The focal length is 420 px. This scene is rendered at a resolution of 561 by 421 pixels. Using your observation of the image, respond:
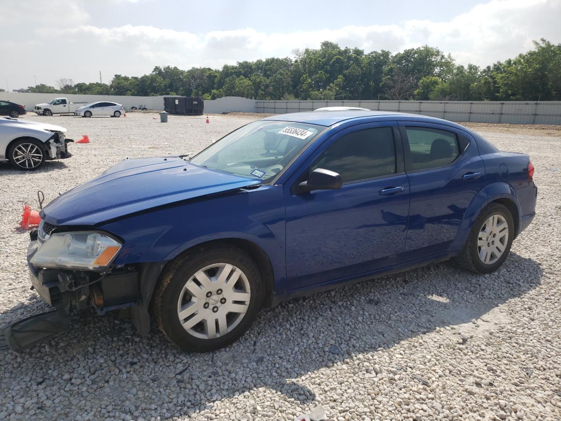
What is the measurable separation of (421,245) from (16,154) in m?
9.17

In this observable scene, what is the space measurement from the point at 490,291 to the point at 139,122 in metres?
31.3

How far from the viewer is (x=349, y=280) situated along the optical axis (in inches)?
139

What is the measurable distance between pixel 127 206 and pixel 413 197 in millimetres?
2369

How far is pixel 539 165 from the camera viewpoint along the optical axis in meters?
12.0

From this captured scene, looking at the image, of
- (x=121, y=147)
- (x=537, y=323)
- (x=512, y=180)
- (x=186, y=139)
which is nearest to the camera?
(x=537, y=323)

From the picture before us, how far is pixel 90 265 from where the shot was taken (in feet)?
8.44

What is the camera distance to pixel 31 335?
2.71 meters

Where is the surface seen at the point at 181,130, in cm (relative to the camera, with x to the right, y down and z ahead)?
(-561, -452, 2353)

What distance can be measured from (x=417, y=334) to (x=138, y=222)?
2.29 m

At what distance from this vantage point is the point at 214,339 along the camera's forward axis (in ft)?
9.74

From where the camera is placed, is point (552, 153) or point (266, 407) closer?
point (266, 407)

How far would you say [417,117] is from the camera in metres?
4.07

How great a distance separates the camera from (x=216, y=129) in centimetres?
2522

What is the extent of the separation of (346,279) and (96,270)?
1.95 metres

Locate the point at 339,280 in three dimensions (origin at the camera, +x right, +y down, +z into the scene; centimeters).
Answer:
(49, 58, 347)

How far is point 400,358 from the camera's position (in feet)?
9.82

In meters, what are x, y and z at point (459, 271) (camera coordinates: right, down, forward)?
(1.96, 0.66, 4.54)

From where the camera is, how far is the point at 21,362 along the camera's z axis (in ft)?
9.34

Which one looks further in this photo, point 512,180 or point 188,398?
point 512,180

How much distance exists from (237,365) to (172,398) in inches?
19.5

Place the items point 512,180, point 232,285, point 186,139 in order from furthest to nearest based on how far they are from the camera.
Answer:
point 186,139, point 512,180, point 232,285

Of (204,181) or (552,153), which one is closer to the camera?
(204,181)
